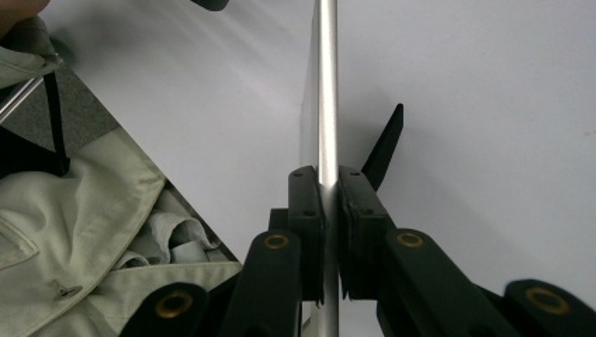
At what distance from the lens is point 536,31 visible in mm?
234

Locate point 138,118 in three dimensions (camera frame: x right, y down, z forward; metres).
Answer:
(-0.148, -0.046, 0.284)

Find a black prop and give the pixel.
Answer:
(385, 148)

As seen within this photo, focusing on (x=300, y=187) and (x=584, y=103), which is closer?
(x=300, y=187)

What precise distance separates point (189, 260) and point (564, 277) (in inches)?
11.69

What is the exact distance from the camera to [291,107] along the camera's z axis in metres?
0.260

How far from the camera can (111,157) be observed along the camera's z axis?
1.196 ft

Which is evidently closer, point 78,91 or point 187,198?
point 187,198

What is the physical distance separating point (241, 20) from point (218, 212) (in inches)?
6.88

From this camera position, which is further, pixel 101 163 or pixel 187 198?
pixel 101 163

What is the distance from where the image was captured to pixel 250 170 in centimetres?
26.0

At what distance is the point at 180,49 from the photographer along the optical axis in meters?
0.285

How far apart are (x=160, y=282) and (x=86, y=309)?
0.178 feet

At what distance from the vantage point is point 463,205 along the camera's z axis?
22.8cm

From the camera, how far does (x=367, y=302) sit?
23.2cm

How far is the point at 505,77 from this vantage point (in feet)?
0.767

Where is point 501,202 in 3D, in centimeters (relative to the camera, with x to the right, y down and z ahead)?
(15.0, 2.6, 22.4)

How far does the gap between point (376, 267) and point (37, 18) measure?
0.368 metres
